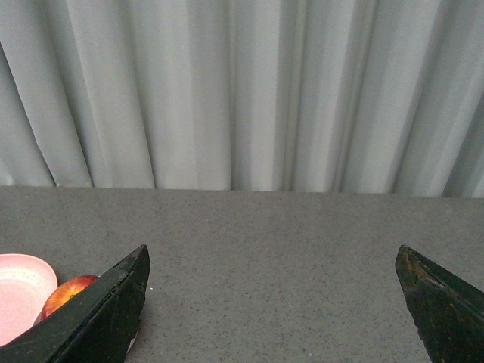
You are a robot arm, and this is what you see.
Input: Estimate the left/right move needed to align the gripper with the apple located at (69, 289).
Output: 196 mm to the left.
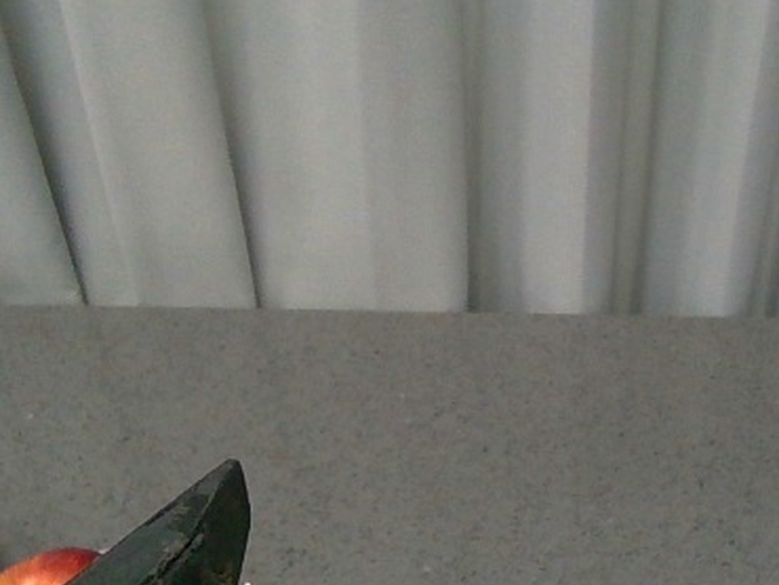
Input: Estimate the left/right move needed to align the gripper with the apple.
Output: 198 mm to the left.
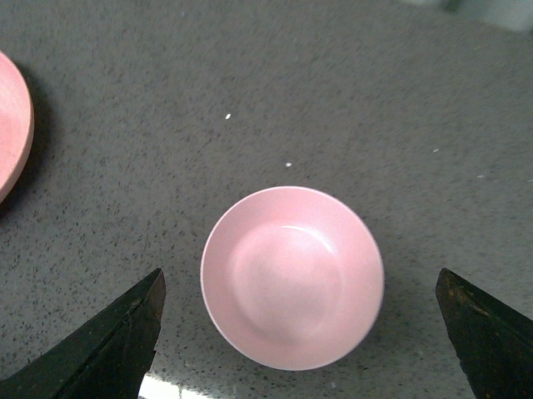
Input: Estimate the left/right move needed to align the gripper with the bowl located at (293, 278).
Output: 12 mm to the right.
